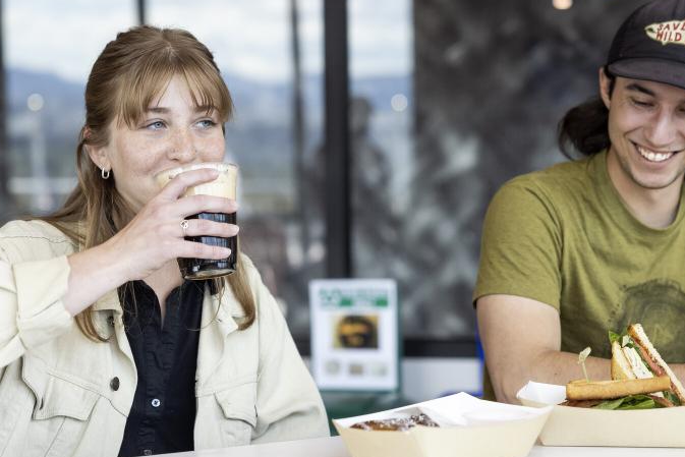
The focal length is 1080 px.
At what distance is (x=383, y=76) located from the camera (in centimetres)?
485

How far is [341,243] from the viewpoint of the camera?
395 centimetres

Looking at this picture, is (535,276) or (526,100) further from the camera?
(526,100)

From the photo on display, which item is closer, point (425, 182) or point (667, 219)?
point (667, 219)

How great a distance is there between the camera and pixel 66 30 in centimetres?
571

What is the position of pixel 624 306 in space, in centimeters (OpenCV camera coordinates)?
(57, 16, 216)

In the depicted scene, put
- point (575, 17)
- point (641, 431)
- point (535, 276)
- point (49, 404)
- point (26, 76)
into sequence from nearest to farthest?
point (641, 431), point (49, 404), point (535, 276), point (575, 17), point (26, 76)

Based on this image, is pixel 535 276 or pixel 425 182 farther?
pixel 425 182

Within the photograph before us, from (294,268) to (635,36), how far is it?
2922 millimetres

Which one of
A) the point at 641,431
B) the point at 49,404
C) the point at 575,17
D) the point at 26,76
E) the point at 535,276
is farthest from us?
the point at 26,76

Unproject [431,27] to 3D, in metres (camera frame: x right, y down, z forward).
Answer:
(0.40, -0.90, 4.85)

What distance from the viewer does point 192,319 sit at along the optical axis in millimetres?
1918

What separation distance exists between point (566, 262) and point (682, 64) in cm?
44

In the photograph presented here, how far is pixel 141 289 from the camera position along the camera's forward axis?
6.27 ft

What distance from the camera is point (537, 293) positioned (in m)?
2.04

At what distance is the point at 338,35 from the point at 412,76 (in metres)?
0.98

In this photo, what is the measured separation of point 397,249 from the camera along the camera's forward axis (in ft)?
15.3

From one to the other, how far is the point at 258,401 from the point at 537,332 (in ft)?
1.74

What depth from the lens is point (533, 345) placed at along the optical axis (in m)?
1.94

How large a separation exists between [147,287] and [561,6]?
316 cm

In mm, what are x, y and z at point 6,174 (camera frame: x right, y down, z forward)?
(-1753, -281, 5648)

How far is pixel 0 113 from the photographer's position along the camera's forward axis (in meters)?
5.69

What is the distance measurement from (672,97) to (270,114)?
135 inches
